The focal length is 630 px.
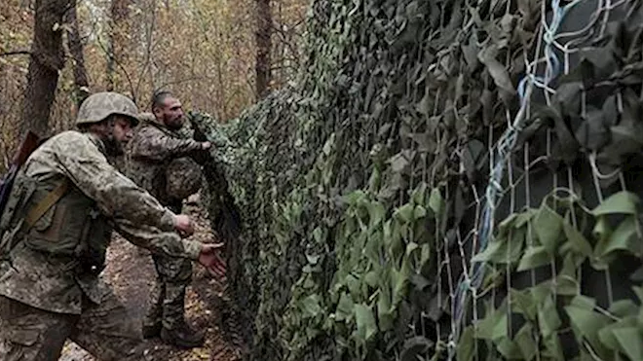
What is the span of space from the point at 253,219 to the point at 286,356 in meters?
1.65

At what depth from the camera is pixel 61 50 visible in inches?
260

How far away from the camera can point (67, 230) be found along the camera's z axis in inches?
139

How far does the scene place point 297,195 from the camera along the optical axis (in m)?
2.72

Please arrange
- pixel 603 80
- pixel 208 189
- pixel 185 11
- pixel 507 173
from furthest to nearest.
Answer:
1. pixel 185 11
2. pixel 208 189
3. pixel 507 173
4. pixel 603 80

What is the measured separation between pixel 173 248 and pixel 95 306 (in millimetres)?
624

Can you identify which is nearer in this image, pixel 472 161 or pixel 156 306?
pixel 472 161

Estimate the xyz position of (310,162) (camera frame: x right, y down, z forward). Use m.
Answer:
(-0.06, -0.07, 2.67)

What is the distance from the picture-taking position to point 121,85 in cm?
1517

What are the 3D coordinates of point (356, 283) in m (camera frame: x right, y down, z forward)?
(0.08, 0.27, 1.68)

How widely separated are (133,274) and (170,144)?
2.49 m

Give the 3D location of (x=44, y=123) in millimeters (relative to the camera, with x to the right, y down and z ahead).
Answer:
(-2864, -601, 6257)

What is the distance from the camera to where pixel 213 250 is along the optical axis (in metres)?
3.92

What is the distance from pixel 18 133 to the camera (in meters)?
6.79

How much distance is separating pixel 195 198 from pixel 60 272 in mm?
8659

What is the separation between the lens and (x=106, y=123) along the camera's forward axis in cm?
385

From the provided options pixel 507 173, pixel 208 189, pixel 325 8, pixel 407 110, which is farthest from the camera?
pixel 208 189

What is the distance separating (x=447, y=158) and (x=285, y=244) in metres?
1.62

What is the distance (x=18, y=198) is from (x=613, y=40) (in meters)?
3.38

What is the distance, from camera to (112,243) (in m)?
8.98

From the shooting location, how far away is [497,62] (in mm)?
1146

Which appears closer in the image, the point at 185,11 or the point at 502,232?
the point at 502,232

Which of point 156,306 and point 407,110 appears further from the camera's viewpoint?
point 156,306
